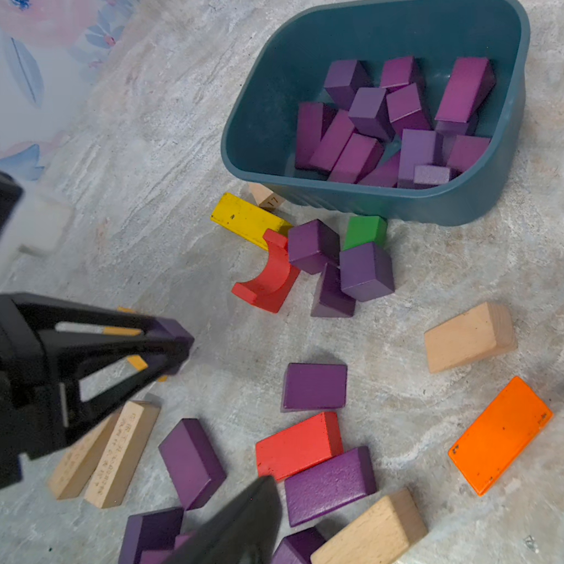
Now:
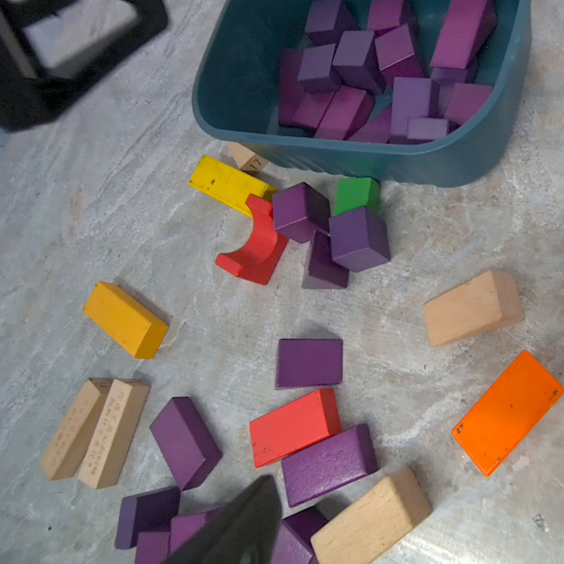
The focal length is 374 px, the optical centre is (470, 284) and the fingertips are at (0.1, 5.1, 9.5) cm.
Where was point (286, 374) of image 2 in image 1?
[293, 397]
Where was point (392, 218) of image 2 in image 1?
[397, 253]
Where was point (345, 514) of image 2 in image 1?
[344, 532]
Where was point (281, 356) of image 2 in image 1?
[288, 380]
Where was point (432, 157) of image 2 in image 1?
[435, 200]
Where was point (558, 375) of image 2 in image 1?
[548, 401]
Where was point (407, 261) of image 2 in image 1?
[410, 293]
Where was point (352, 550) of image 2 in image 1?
out of view
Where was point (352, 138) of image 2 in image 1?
[363, 181]
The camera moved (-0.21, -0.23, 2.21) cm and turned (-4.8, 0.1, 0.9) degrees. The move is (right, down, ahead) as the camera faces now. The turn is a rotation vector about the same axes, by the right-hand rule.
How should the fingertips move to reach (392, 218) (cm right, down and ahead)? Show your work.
Same point in image 1: (397, 253)
Lens distortion: small
Without the rotation = (397, 253) rotated by (4.8, -0.1, -0.9) degrees = (395, 222)
Disparity in y = 222 − 218 = 4 px, too small to triangulate
Depth by eye ≈ 29.5 cm
Right of the camera ≈ -6.1 cm
Down from the camera ≈ -4.9 cm
From the fingertips = (right, down, depth) − fingertips = (-6.1, -4.9, 29.5) − (0.1, 5.1, 9.5) = (-6.2, -10.0, 20.0) cm
If I closed now, would that point be between the fingertips? no
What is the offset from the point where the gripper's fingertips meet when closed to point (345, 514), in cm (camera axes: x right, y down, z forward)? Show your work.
Same point in image 1: (344, 532)
Lens distortion: small
Without the rotation = (344, 532) rotated by (4.8, -0.1, -0.9) degrees = (353, 491)
Disparity in y = 491 − 514 = -23 px
Pixels from centre = 491 − 284 = 207 px
Depth = (focal length × move down − pixels from centre × move ahead) / disparity = (374 × (-0.23) − 207 × 2.21) / (-23) = (-86.02 − 457.47) / (-23) = -543.49 / (-23) = 23.6 cm
Right of the camera ≈ -7.9 cm
Down from the camera ≈ 13.6 cm
From the fingertips = (right, down, depth) − fingertips = (-7.9, 13.6, 23.6) − (0.1, 5.1, 9.5) = (-8.0, 8.5, 14.1) cm
If I closed now, would that point be between the fingertips? no
